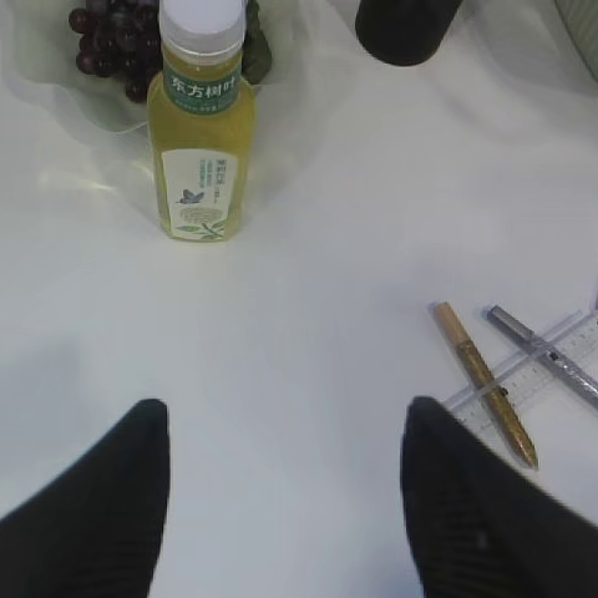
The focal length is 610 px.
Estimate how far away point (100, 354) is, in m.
0.419
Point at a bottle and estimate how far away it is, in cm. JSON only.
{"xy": [202, 102], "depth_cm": 31.7}
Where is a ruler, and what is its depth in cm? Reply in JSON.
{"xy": [581, 336], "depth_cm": 46.4}
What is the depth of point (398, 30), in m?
0.512
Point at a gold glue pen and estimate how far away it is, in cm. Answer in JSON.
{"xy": [481, 376], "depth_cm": 44.0}
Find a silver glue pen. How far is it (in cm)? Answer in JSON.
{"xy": [553, 360], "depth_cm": 45.1}
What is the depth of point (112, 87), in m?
0.485
